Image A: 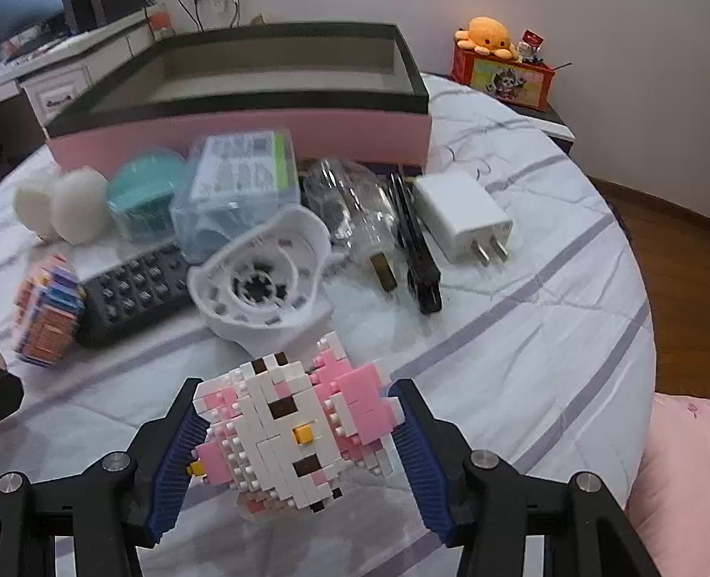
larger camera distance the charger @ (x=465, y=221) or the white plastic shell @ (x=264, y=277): charger
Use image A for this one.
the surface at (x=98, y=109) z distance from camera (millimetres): 261
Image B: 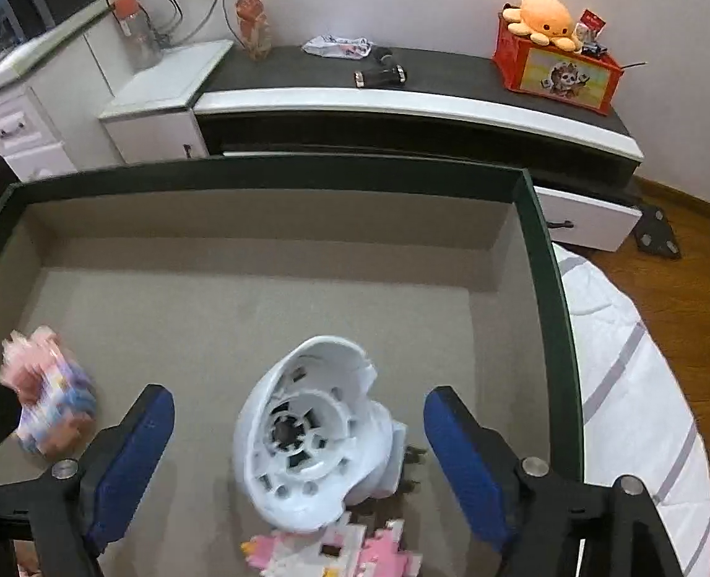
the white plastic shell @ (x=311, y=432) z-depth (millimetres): 112
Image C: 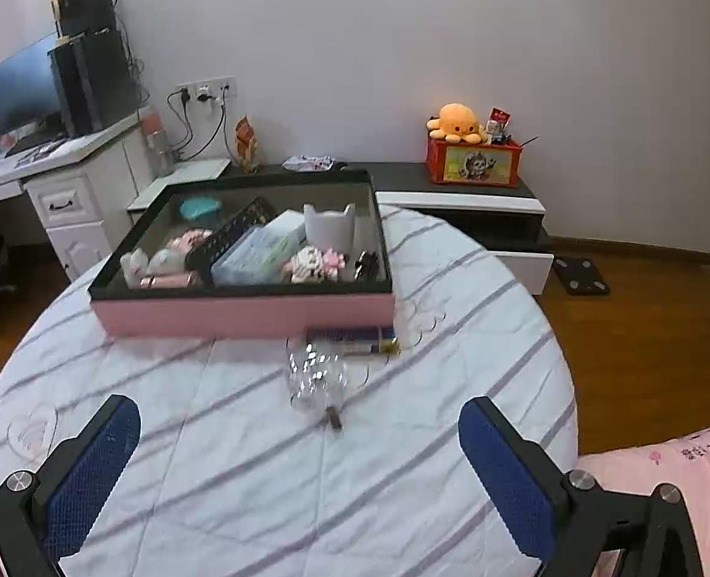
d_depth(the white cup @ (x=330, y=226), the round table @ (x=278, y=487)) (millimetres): 170
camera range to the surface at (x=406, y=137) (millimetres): 1434
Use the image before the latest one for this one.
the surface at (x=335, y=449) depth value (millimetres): 111
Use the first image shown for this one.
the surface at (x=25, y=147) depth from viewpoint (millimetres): 1531
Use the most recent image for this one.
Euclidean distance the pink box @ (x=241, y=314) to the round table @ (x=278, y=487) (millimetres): 149
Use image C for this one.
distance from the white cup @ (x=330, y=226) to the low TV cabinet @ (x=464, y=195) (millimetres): 983
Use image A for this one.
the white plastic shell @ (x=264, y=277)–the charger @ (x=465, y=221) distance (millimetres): 108
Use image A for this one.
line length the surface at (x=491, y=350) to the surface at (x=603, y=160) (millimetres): 1798
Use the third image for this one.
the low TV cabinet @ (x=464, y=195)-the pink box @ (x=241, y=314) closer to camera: pink box
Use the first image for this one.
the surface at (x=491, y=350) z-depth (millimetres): 163
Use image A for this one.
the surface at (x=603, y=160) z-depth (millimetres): 1431
